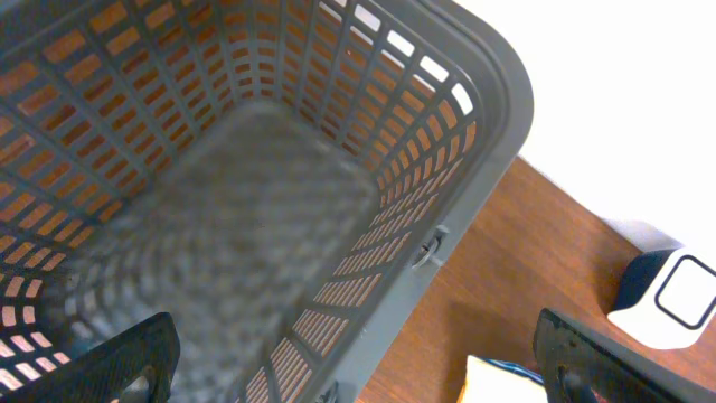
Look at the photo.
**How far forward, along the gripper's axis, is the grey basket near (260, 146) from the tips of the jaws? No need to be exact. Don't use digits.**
Thirty-nine centimetres.

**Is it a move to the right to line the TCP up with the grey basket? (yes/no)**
No.

